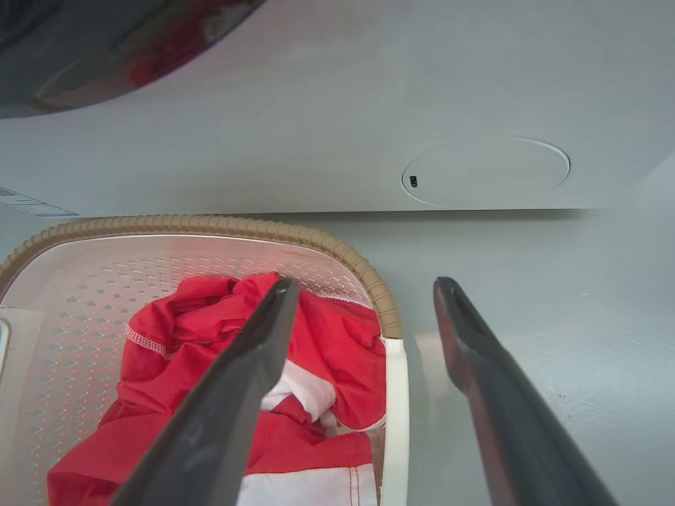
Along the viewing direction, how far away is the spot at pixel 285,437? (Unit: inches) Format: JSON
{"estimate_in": 8.8}
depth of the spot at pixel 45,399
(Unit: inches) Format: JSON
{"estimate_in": 10.7}
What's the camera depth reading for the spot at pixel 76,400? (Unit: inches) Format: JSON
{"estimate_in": 11.4}
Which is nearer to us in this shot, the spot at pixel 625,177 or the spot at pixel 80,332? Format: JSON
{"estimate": "spot at pixel 625,177"}
